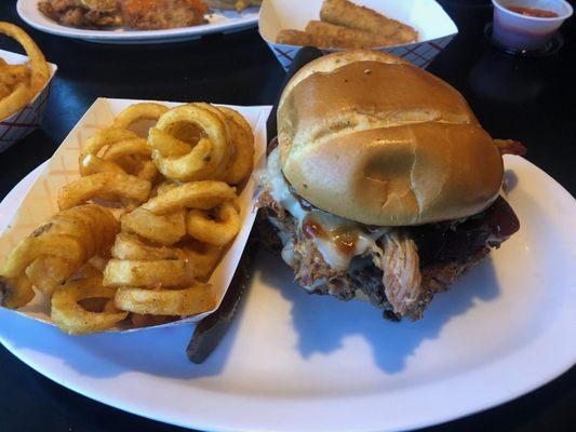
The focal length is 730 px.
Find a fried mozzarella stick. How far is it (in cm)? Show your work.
Location: (330, 37)
Endpoints: (278, 35), (388, 43)
Apparent size = √((388 - 278)² + (43 - 35)²) = 110 px
True size ≈ 8.4 cm
Distance = focal length × true size / apparent size = 730 × 8.4 / 110 = 55.7 cm
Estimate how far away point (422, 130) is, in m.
0.317
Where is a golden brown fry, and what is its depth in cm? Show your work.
Location: (166, 300)
Endpoints: (115, 301), (215, 299)
Apparent size = √((215 - 115)² + (301 - 299)²) = 100 px
True size ≈ 4.3 cm
Distance = focal length × true size / apparent size = 730 × 4.3 / 100 = 31.4 cm
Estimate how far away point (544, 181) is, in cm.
40.8
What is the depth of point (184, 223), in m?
0.348
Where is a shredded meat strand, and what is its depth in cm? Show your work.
Location: (401, 271)
Endpoints: (397, 230), (404, 313)
Apparent size = √((404 - 397)² + (313 - 230)²) = 83 px
True size ≈ 3.7 cm
Distance = focal length × true size / apparent size = 730 × 3.7 / 83 = 32.5 cm
